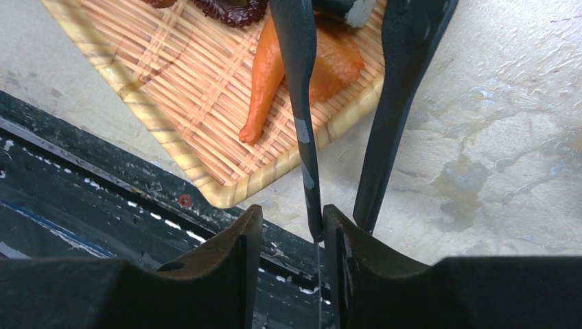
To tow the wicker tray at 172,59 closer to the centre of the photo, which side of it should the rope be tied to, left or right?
Right
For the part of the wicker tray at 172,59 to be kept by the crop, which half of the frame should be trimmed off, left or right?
Right
